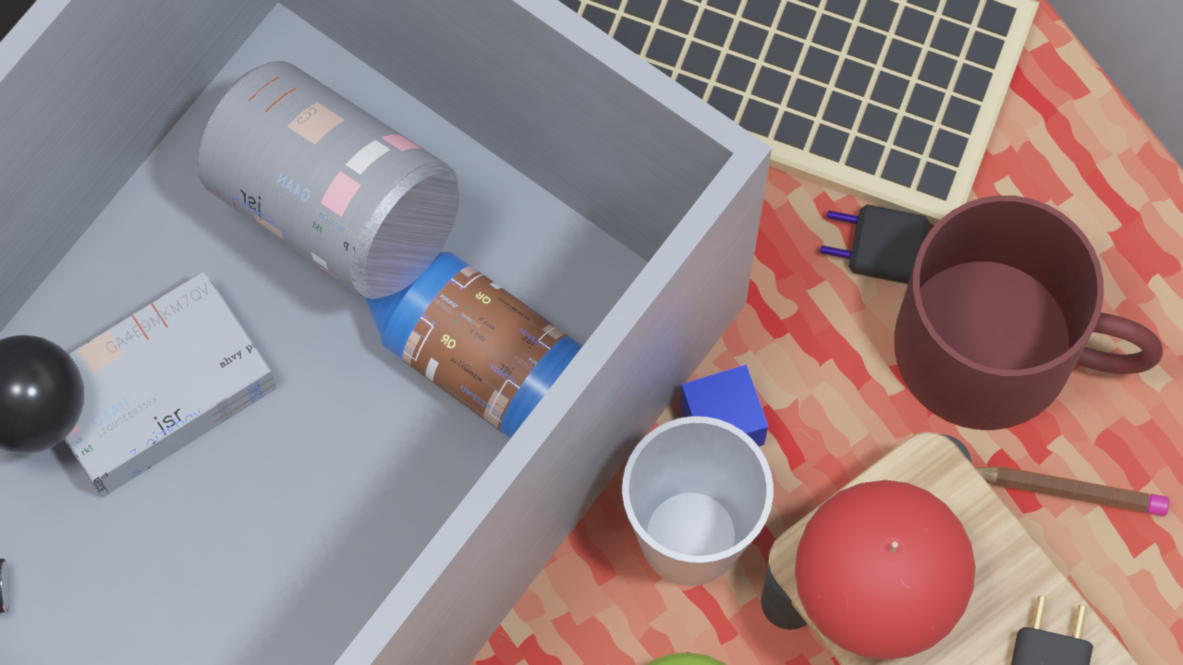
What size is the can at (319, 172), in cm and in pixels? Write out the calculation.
True size ≈ 12.7 cm
Edge pixels: (215, 103), (438, 252)
Size in pixels = √((438 − 215)² + (252 − 103)²) = 268 px
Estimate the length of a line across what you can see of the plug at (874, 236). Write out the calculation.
True size ≈ 3.6 cm
Edge pixels: (867, 275), (880, 207)
Size in pixels = √((880 − 867)² + (275 − 207)²) = 69 px
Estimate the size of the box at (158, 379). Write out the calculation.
True size ≈ 10.1 cm
Edge pixels: (64, 438), (241, 328)
Size in pixels = √((241 − 64)² + (438 − 328)²) = 208 px
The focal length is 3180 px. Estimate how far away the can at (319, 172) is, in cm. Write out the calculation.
Distance from the camera = focal length × true size ÷ size in pixels = 3180 × 12.7 ÷ 268 = 150.7 cm
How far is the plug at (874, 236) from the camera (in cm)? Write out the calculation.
Distance from the camera = focal length × true size ÷ size in pixels = 3180 × 3.6 ÷ 69 = 165.9 cm
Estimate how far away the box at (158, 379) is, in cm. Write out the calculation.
Distance from the camera = focal length × true size ÷ size in pixels = 3180 × 10.1 ÷ 208 = 154.4 cm
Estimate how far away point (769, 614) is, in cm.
153.3
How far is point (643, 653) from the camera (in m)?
1.539
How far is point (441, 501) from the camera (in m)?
1.558
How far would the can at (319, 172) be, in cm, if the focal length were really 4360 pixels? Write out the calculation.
Distance from the camera = focal length × true size ÷ size in pixels = 4360 × 12.7 ÷ 268 = 206.6 cm
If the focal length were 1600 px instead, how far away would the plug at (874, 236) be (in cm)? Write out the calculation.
Distance from the camera = focal length × true size ÷ size in pixels = 1600 × 3.6 ÷ 69 = 83.5 cm
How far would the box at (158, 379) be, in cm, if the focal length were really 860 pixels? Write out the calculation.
Distance from the camera = focal length × true size ÷ size in pixels = 860 × 10.1 ÷ 208 = 41.8 cm
